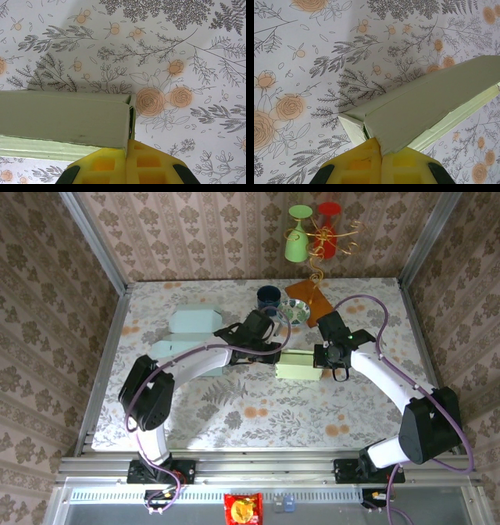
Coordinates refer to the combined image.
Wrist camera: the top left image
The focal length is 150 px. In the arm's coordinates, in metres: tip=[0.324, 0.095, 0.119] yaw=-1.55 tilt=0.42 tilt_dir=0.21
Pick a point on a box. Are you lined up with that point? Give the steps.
Box: at (61, 115)
Spot straight below the gripper: (131, 116)
Offset right in the image ≈ -0.040 m
Offset up in the image ≈ 0.022 m
Image right, in the arm's axes = (cos(yaw), sin(yaw)) = (cos(-1.55), sin(-1.55)) = (0.021, -1.000)
Image up, in the arm's axes = (-sin(yaw), cos(yaw)) = (1.000, 0.021)
Move = offset right × image right + offset up × image up = -0.040 × (0.021, -1.000) + 0.022 × (1.000, 0.021) = (0.021, 0.040) m
Goal = tip + move = (0.324, 0.095) + (0.021, 0.040) = (0.345, 0.135) m
Distance to move = √(0.021² + 0.040²) = 0.045 m
Lined up (within 0.02 m)? 0.045 ≥ 0.02, so no
